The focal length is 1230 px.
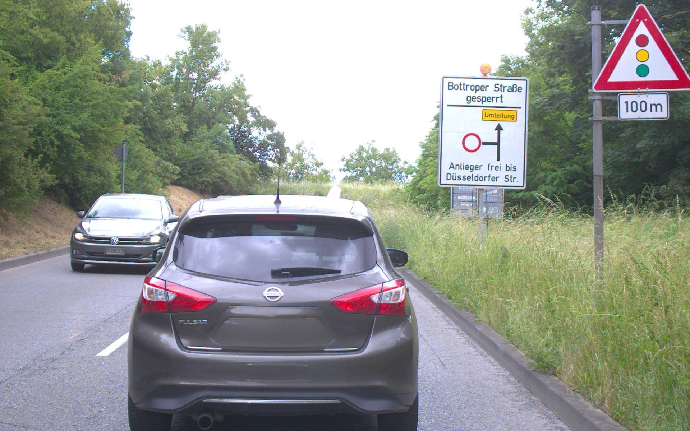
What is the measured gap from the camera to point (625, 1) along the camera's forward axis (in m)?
31.1

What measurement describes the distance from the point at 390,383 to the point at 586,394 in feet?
7.21

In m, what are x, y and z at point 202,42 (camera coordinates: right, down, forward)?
(-8.93, -10.67, 78.61)

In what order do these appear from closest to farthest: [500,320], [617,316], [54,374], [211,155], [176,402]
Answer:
[176,402] → [617,316] → [54,374] → [500,320] → [211,155]

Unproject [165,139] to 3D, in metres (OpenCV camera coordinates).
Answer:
(-8.61, -3.46, 59.80)

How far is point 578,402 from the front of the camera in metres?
8.42

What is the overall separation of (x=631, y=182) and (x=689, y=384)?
29.7 m

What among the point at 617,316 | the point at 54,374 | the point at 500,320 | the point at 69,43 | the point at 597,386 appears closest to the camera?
the point at 597,386

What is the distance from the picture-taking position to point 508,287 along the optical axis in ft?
44.1

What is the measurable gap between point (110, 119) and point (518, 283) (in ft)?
76.2

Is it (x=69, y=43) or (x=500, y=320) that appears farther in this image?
(x=69, y=43)

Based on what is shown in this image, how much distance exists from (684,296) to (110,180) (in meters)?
35.5

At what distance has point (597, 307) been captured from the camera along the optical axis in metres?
8.96

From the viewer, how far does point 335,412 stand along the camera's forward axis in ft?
22.5

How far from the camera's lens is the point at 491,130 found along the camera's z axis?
22199mm

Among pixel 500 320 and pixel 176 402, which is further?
pixel 500 320

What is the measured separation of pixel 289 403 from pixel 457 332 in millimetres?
7453

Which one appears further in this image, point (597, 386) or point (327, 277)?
point (597, 386)

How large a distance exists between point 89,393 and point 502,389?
329 centimetres

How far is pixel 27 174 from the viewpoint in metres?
30.4

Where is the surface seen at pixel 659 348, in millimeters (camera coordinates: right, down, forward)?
(1863, 800, 7236)

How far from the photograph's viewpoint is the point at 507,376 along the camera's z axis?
34.9 ft

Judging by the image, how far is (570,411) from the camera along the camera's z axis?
8382mm
